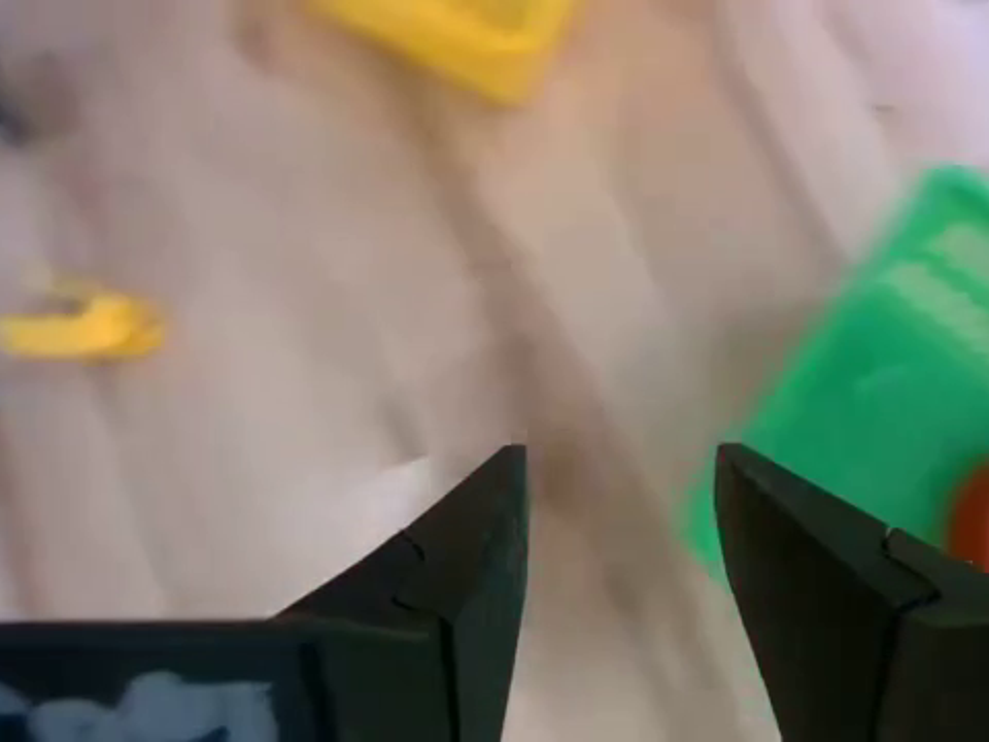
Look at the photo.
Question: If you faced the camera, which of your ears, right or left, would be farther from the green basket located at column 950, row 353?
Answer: right

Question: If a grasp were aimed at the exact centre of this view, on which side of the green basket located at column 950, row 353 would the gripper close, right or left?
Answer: left

